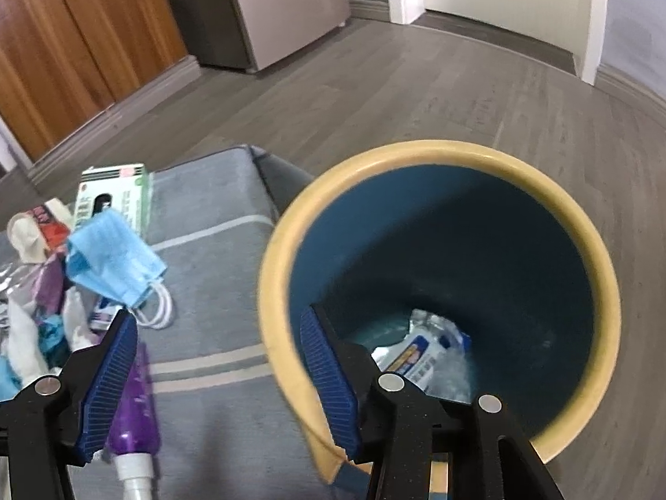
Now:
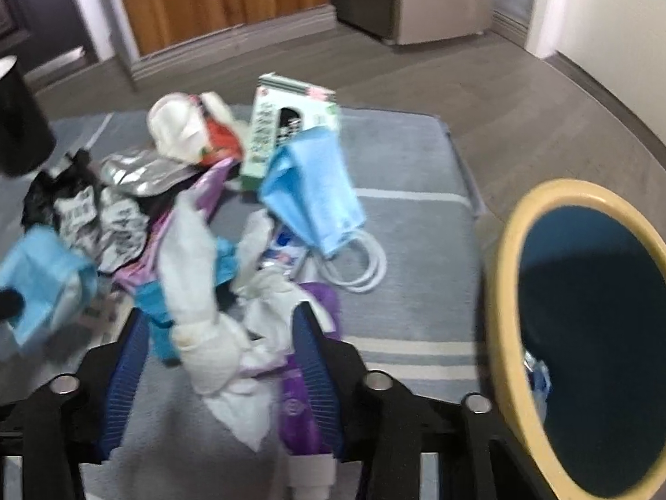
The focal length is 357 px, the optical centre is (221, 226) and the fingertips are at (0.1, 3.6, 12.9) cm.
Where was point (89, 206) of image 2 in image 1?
out of view
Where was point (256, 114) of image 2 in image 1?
[77, 209]
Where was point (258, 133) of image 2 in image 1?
[78, 225]
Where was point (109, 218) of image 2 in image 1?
out of view
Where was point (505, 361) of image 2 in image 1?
[269, 356]
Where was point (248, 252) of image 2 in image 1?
[70, 320]
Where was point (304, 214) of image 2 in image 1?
[103, 281]
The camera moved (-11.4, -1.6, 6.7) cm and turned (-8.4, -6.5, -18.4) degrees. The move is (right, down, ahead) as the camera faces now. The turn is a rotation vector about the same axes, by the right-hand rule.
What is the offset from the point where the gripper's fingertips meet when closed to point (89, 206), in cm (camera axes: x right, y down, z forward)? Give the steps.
Match in image 1: out of view, so can't triangulate
Depth by eye ~ 23.3 cm
Right of the camera ~ -9.1 cm
Down from the camera ~ -1.4 cm
From the fingertips = (right, down, depth) - fingertips = (-9.1, -1.4, 23.3) - (0.1, 3.6, 12.9) = (-9.2, -5.0, 10.4) cm
Between the fingers? no
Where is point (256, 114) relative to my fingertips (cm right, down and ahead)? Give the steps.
Match in image 1: (77, 209)
Lens distortion: too large to triangulate
Depth by eye ~ 27.5 cm
Right of the camera ~ 2.8 cm
Down from the camera ~ -9.0 cm
From the fingertips = (right, down, depth) - fingertips = (2.8, -9.0, 27.5) - (0.1, 3.6, 12.9) = (2.7, -12.6, 14.6) cm
Between the fingers? no
